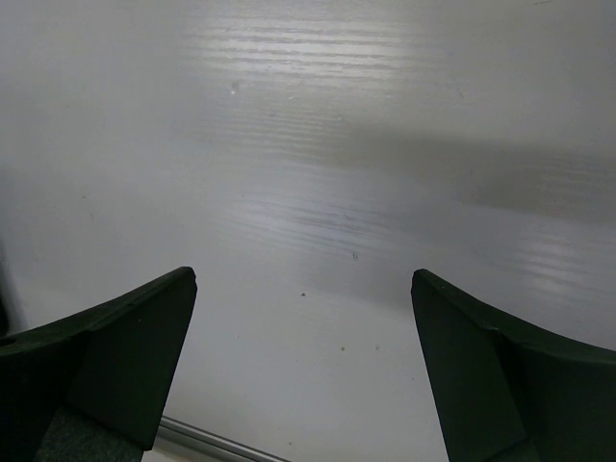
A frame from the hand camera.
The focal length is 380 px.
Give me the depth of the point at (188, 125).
8.2 in
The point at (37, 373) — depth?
2.7 in
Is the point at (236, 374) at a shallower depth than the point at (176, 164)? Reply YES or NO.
NO
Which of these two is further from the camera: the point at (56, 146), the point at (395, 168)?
The point at (56, 146)
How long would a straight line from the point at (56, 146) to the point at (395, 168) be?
8.6 in
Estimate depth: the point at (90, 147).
9.3 in
